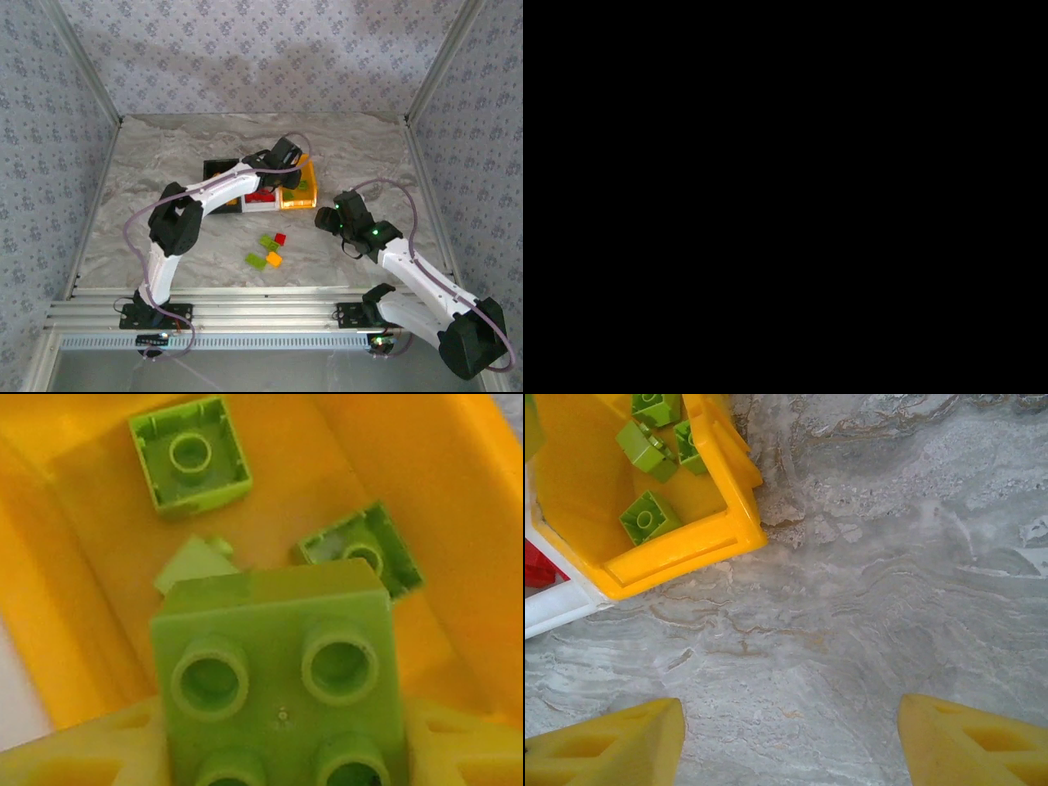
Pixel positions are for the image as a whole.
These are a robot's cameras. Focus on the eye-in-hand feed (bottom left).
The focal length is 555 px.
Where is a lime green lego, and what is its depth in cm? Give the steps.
Pixel: (282, 694)
Edges: (165, 724), (400, 695)
Span in the image = sqrt((400 - 165)**2 + (724 - 695)**2) = 237 px
True span ~ 3.2 cm
Distance from the camera = focal length * true span / span in the image = 555 * 3.2 / 237 = 7.5 cm
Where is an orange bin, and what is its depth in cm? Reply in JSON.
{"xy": [488, 507], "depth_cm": 14.0}
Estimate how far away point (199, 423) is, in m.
0.18
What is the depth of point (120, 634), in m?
0.17
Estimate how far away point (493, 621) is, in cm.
16.5
